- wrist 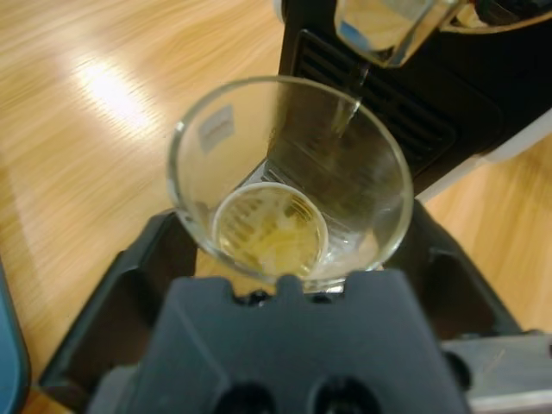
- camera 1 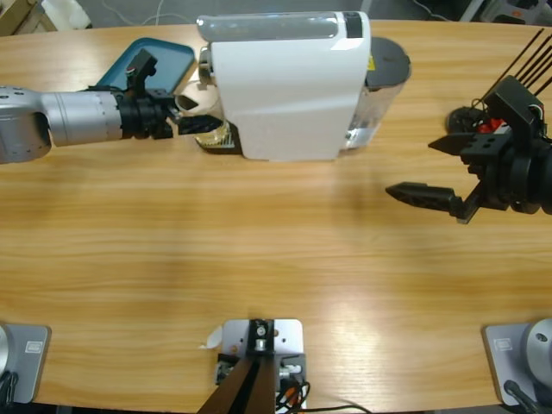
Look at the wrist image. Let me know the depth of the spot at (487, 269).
7.8 inches.
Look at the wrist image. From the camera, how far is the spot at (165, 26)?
9.3 inches.
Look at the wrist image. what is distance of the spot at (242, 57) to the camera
9.4 inches.
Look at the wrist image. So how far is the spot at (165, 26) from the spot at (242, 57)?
3.1 inches.
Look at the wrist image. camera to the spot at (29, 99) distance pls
7.2 inches.
